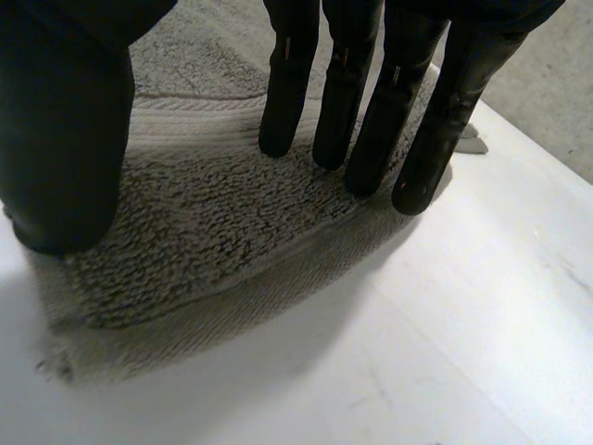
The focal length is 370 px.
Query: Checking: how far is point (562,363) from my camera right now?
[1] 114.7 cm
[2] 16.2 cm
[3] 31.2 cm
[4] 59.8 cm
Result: [2] 16.2 cm
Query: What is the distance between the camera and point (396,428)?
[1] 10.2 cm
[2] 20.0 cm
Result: [1] 10.2 cm
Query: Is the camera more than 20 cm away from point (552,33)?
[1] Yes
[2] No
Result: [1] Yes
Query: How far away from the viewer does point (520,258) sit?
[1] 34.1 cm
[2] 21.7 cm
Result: [2] 21.7 cm
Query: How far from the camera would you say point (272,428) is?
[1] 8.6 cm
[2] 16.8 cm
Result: [1] 8.6 cm
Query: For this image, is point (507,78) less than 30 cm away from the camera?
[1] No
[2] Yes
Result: [1] No
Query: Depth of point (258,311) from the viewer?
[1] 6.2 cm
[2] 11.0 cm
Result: [2] 11.0 cm
